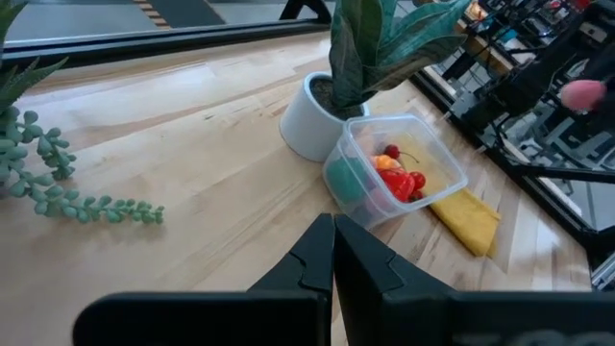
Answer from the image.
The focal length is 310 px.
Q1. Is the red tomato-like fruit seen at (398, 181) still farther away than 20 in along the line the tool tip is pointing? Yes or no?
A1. No

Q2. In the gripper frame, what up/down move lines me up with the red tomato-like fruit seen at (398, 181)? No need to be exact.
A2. Down 3 in

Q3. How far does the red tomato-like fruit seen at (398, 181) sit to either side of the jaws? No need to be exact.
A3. Right 4 in

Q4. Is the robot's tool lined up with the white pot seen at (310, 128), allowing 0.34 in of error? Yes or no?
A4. No

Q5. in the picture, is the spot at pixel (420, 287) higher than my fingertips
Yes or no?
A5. No

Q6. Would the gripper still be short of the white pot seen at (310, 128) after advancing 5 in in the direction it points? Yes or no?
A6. Yes

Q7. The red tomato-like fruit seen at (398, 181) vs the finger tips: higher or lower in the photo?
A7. Higher

